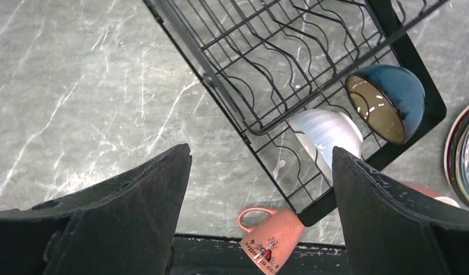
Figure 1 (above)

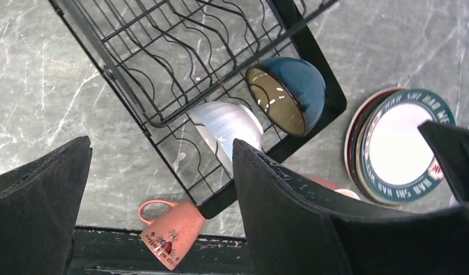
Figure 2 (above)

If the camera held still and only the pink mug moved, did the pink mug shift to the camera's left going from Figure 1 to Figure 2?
yes
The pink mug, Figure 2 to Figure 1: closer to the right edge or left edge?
right edge
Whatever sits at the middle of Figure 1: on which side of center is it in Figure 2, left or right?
left
